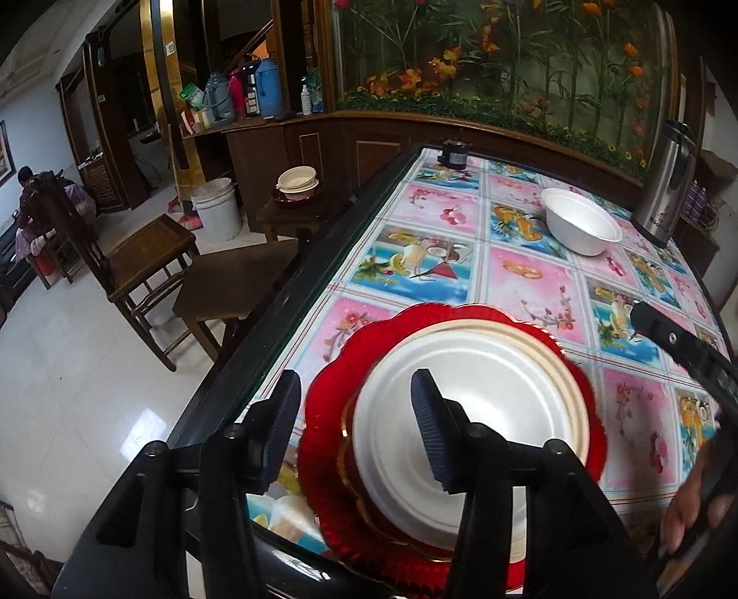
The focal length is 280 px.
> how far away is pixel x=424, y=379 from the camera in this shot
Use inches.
Approximately 4.3 in
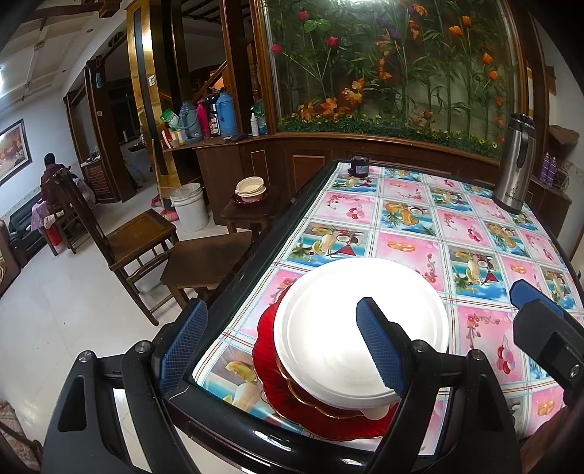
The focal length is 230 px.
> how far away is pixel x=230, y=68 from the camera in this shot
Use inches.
Approximately 48.4 in
